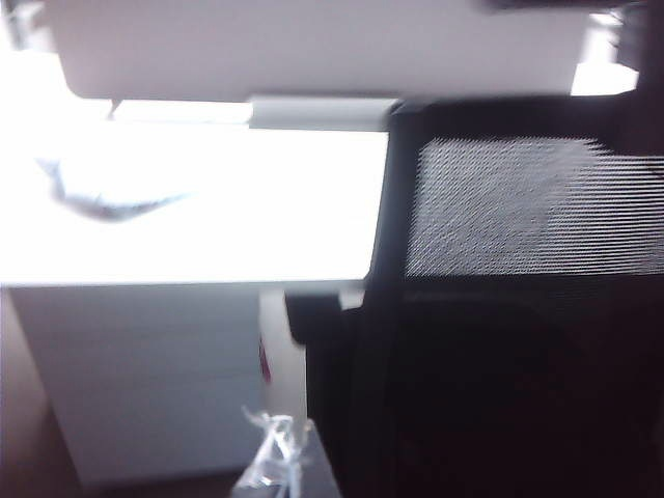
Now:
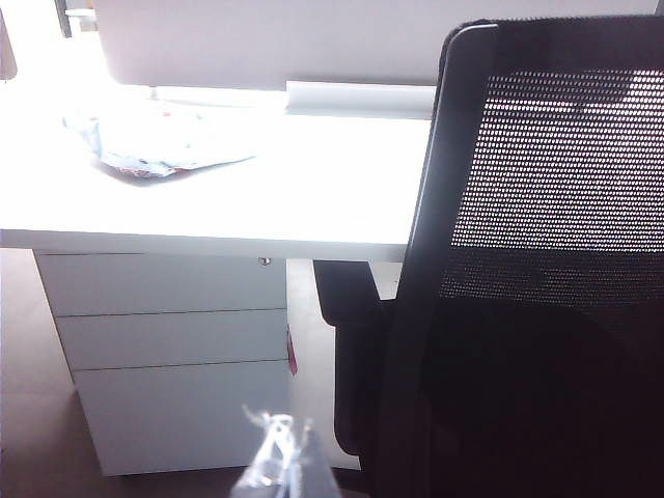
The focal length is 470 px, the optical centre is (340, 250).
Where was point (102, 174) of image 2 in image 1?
[67, 211]
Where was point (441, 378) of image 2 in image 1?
[402, 393]
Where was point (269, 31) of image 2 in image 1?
[229, 45]
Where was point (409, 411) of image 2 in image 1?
[374, 424]
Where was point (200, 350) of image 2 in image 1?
[175, 364]
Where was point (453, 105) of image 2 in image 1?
[397, 168]
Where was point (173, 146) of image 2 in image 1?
[139, 176]
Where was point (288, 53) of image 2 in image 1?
[250, 66]
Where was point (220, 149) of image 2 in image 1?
[186, 176]
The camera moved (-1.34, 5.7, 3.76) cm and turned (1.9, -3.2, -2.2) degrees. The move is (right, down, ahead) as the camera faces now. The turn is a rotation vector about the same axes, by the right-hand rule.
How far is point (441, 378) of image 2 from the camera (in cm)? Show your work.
Match in image 1: (402, 393)
Lens distortion: small
Corrected for the turn = (402, 393) rotated by (-1.9, 3.2, 2.2) degrees = (424, 414)
Parallax in y = 414 - 378 = 36 px
Pixels from centre = 414 - 250 = 164 px
Depth = (focal length * move down - pixels from centre * move ahead) / parallax = (470 * 5.7 - 164 * 3.76) / 36 = (2679 - 616.64) / 36 = 2062.36 / 36 = 57.3 cm
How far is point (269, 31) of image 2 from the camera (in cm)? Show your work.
Match in image 1: (229, 45)
Lens distortion: small
Corrected for the turn = (229, 45) rotated by (-1.9, 3.2, 2.2) degrees = (265, 62)
Parallax in y = 62 - 31 = 31 px
Pixels from centre = 62 - 250 = -188 px
Depth = (focal length * move down - pixels from centre * move ahead) / parallax = (470 * 5.7 - (-188) * 3.76) / 31 = (2679 - (-706.88)) / 31 = 3385.88 / 31 = 109.2 cm
